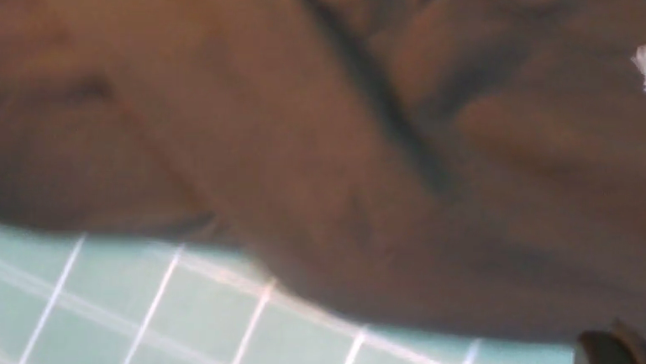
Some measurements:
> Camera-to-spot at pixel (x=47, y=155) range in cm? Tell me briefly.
39.6 cm.
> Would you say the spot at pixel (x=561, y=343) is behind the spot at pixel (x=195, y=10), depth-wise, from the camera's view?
no
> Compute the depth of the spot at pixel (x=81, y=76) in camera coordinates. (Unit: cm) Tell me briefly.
Roughly 40.1 cm.
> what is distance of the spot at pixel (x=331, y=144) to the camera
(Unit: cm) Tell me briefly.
Maybe 34.5 cm.
